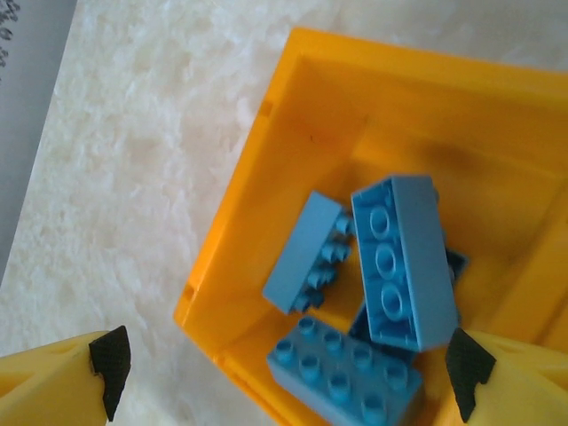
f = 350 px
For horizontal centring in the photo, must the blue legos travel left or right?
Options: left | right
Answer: left
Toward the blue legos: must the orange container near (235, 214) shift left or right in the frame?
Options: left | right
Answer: right
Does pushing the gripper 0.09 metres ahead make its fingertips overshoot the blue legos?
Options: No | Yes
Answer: Yes
